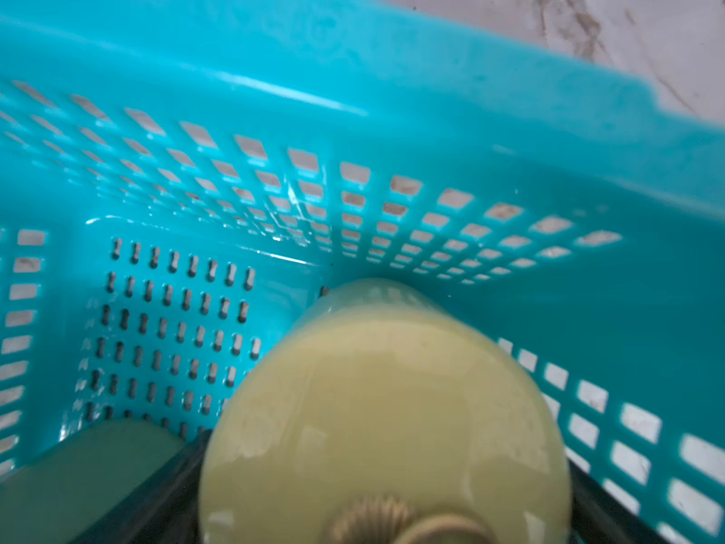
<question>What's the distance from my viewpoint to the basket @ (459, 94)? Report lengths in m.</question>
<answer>Approximately 0.042 m.</answer>
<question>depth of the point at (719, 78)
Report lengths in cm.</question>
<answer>Approximately 14.5 cm.</answer>
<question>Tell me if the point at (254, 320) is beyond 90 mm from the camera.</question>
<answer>Yes.</answer>
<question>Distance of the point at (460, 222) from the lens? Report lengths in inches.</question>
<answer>Approximately 2.9 in.</answer>
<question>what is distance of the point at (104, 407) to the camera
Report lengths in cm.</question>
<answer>Approximately 15.1 cm.</answer>
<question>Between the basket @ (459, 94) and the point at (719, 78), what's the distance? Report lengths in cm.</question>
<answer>Approximately 20.3 cm.</answer>
